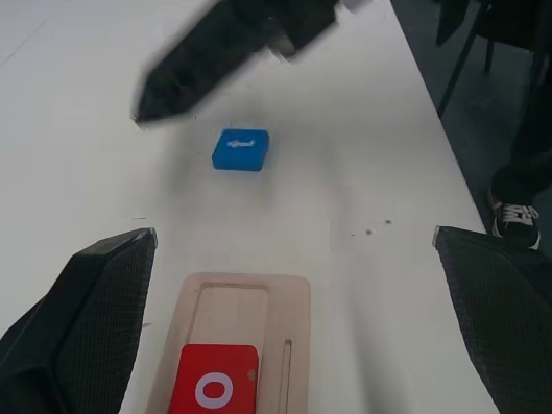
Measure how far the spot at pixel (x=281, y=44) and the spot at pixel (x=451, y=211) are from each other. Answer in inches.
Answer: They're about 5 inches apart.
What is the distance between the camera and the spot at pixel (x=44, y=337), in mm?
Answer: Approximately 60 millimetres.
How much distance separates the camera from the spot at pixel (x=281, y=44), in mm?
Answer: Around 188 millimetres.
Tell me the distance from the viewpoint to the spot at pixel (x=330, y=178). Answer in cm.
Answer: I'd say 26 centimetres.
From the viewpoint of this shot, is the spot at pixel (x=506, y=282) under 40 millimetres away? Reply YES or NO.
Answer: NO
